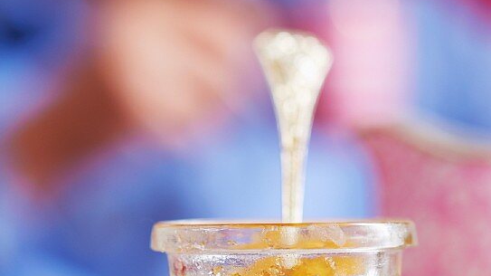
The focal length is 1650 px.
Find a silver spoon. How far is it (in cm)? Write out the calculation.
Pixel: (293, 101)
Edges: (291, 32), (296, 221)
Apparent span = √((296 − 291)² + (221 − 32)²) = 189 px
Actual span ≈ 5.0 cm
Depth = focal length × actual span ÷ apparent span = 1650 × 5.0 ÷ 189 = 43.7 cm
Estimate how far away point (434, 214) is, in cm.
55.2
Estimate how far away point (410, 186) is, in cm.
55.6
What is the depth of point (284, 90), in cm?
43.3
